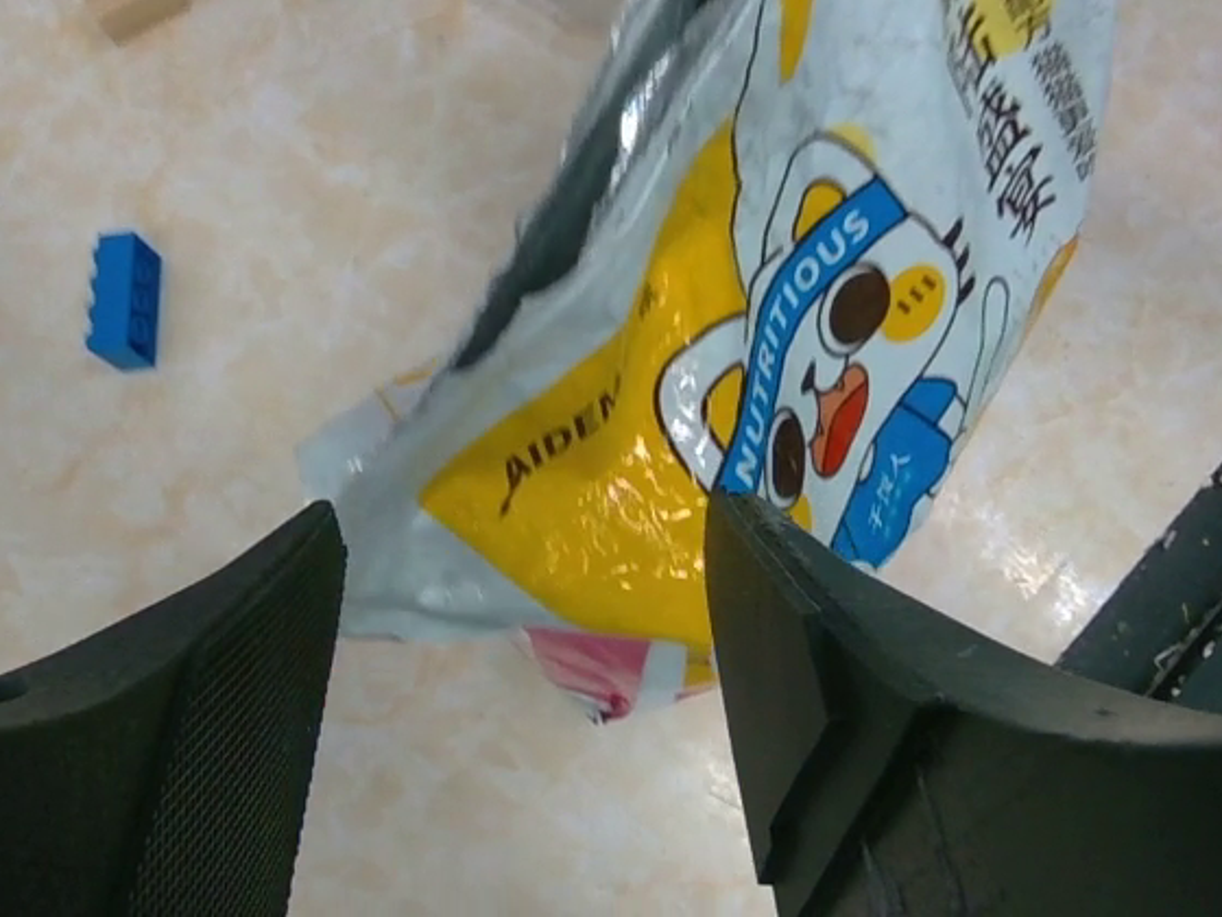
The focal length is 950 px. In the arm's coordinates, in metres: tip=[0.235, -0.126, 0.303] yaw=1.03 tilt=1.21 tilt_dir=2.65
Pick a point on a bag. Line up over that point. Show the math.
Bag: at (799, 234)
Spot straight below the gripper: (564, 566)
Gap right in the picture: about 0.056 m
Gap up in the picture: about 0.079 m
Picture right, in the arm's axes = (cos(yaw), sin(yaw)) = (cos(1.03), sin(1.03)) = (0.515, 0.857)
Picture up, in the arm's axes = (-sin(yaw), cos(yaw)) = (-0.857, 0.515)
Move = gap right * picture right + gap up * picture up = 0.056 * (0.515, 0.857) + 0.079 * (-0.857, 0.515) = (-0.039, 0.089) m
Goal = tip + move = (0.235, -0.126) + (-0.039, 0.089) = (0.196, -0.037) m
Distance to move = sqrt((-0.039)^2 + 0.089^2) = 0.097 m
Already lined up (within 0.02 m)? 0.097 >= 0.02, so no
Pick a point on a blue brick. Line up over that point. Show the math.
Blue brick: at (123, 284)
Spot straight below the gripper: (564, 566)
Gap right in the picture: about -0.237 m
Gap up in the picture: about 0.174 m
Picture right, in the arm's axes = (cos(yaw), sin(yaw)) = (cos(1.03), sin(1.03)) = (0.515, 0.857)
Picture up, in the arm's axes = (-sin(yaw), cos(yaw)) = (-0.857, 0.515)
Move = gap right * picture right + gap up * picture up = -0.237 * (0.515, 0.857) + 0.174 * (-0.857, 0.515) = (-0.271, -0.113) m
Goal = tip + move = (0.235, -0.126) + (-0.271, -0.113) = (-0.036, -0.239) m
Distance to move = sqrt((-0.271)^2 + (-0.113)^2) = 0.294 m
Already lined up (within 0.02 m)? 0.294 >= 0.02, so no
